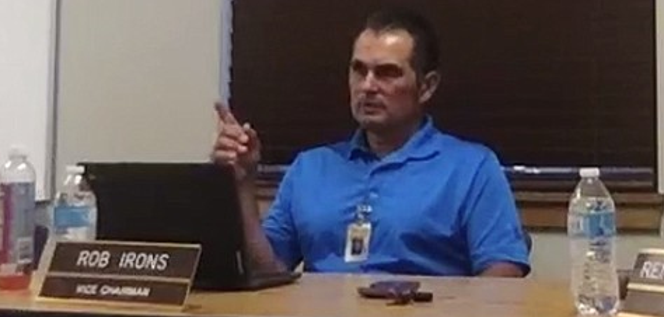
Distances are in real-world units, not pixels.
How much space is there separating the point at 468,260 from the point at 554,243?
560 mm

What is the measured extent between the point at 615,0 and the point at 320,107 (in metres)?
0.78

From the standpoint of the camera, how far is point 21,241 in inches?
77.6

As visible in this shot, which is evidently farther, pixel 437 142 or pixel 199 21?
pixel 199 21

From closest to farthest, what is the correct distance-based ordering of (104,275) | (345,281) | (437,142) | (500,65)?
(104,275) < (345,281) < (437,142) < (500,65)

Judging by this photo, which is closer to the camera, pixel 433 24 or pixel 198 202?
pixel 198 202

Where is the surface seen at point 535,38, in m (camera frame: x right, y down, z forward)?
(0.50, -0.29, 2.99)

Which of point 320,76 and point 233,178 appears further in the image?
point 320,76

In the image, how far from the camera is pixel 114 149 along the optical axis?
328 centimetres

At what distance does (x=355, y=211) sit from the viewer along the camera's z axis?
2.50 meters

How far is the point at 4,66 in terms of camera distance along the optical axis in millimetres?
3358

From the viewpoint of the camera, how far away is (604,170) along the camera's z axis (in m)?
2.95

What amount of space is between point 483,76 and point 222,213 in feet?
4.61

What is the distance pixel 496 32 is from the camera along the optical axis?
9.91ft

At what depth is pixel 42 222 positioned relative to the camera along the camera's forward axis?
312 cm

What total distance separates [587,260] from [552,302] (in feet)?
0.32

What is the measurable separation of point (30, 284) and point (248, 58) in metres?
1.43

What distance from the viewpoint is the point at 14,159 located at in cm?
224

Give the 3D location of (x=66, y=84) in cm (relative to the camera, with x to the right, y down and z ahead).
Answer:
(-71, -20, 333)

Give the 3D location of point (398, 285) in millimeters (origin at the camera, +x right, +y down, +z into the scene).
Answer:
(95, 180, 1765)

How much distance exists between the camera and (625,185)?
290cm

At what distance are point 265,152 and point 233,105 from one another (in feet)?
0.49

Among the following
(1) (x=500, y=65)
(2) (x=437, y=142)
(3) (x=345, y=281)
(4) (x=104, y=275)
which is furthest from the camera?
(1) (x=500, y=65)
